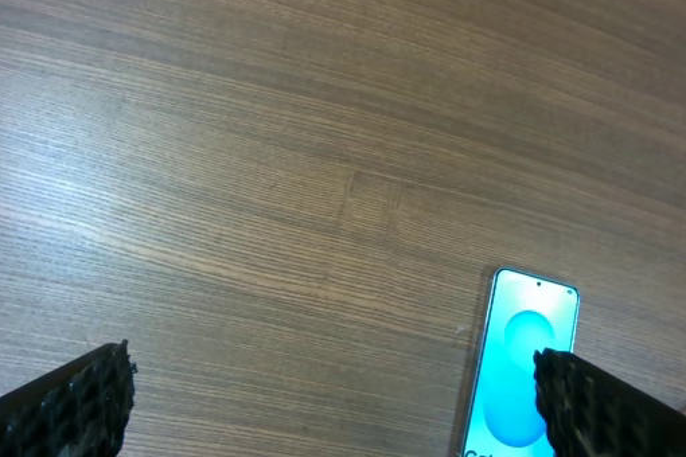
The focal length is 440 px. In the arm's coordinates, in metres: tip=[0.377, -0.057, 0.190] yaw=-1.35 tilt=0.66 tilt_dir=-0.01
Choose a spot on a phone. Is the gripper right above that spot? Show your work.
Phone: pixel (533, 309)
Going straight down, the gripper lands at: (286, 319)
Error right in the image ≈ 0.180 m
Error up in the image ≈ 0.008 m
Image right, in the arm's axes = (cos(yaw), sin(yaw)) = (cos(-1.35), sin(-1.35)) = (0.219, -0.976)
Image up, in the arm's axes = (-sin(yaw), cos(yaw)) = (0.976, 0.219)
Move = error right × image right + error up × image up = 0.180 × (0.219, -0.976) + 0.008 × (0.976, 0.219) = (0.047, -0.174) m
Target = tip + move = (0.377, -0.057) + (0.047, -0.174) = (0.424, -0.231) m
Distance to move = √(0.047² + (-0.174)²) = 0.180 m
Lined up (within 0.02 m)? 0.180 ≥ 0.02, so no
